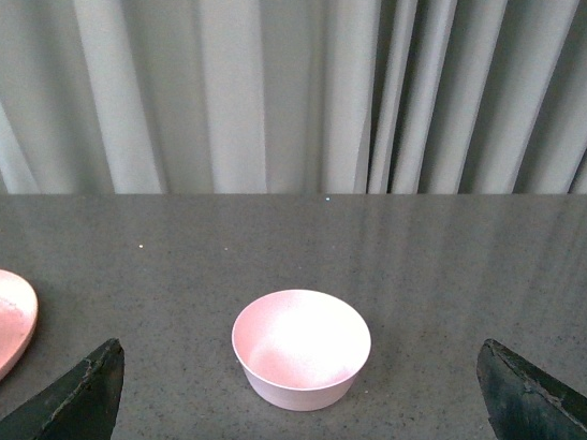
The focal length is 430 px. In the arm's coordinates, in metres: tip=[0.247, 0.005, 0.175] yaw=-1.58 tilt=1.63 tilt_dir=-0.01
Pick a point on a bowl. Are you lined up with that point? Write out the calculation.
Bowl: at (301, 350)
Going straight down, the gripper lands: below the image
Gap right in the image ≈ 0.019 m
Gap up in the image ≈ 0.260 m
Image right, in the arm's axes = (cos(yaw), sin(yaw)) = (cos(-1.58), sin(-1.58)) = (-0.009, -1.000)
Image up, in the arm's axes = (-sin(yaw), cos(yaw)) = (1.000, -0.009)
Move = gap right · image right + gap up · image up = 0.019 · (-0.009, -1.000) + 0.260 · (1.000, -0.009) = (0.260, -0.021) m
New position = tip + move = (0.247, 0.005) + (0.260, -0.021) = (0.507, -0.016) m
Distance to move = √(0.260² + (-0.021)²) = 0.261 m
Lined up (within 0.02 m)? 0.261 ≥ 0.02, so no
